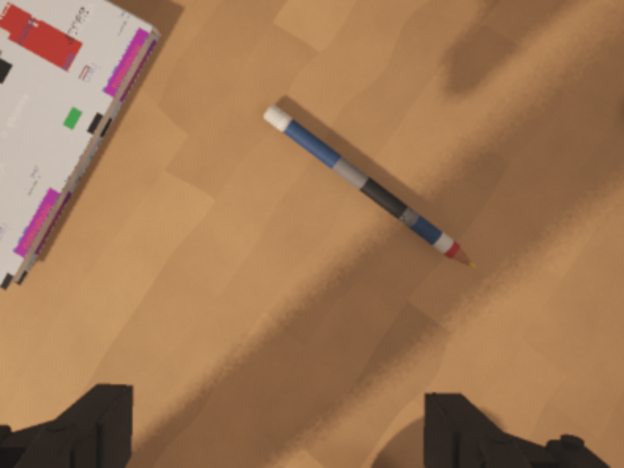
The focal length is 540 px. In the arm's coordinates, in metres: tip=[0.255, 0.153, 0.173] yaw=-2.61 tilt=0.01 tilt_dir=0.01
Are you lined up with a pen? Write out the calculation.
Pen: pixel (365, 185)
Where the gripper would land: (283, 316)
Error right in the picture ≈ 0.040 m
Error up in the picture ≈ 0.067 m
Picture right, in the arm's axes = (cos(yaw), sin(yaw)) = (cos(-2.61), sin(-2.61)) = (-0.862, -0.507)
Picture up, in the arm's axes = (-sin(yaw), cos(yaw)) = (0.507, -0.862)
Move = error right × picture right + error up × picture up = 0.040 × (-0.862, -0.507) + 0.067 × (0.507, -0.862) = (-0.001, -0.078) m
New position = tip + move = (0.255, 0.153) + (-0.001, -0.078) = (0.254, 0.075) m
Distance to move = √((-0.001)² + (-0.078)²) = 0.078 m
Lined up (within 0.02 m)? 0.078 ≥ 0.02, so no
